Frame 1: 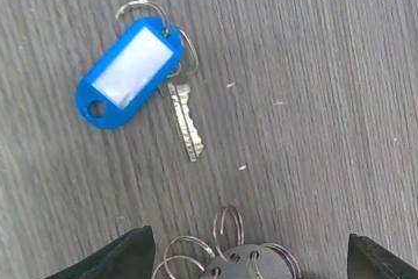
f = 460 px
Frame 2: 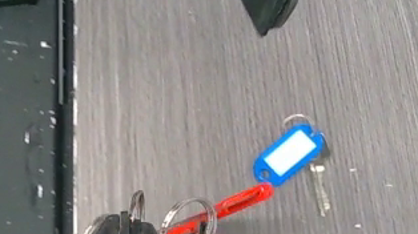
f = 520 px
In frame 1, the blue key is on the left.
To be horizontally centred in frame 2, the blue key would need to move left.
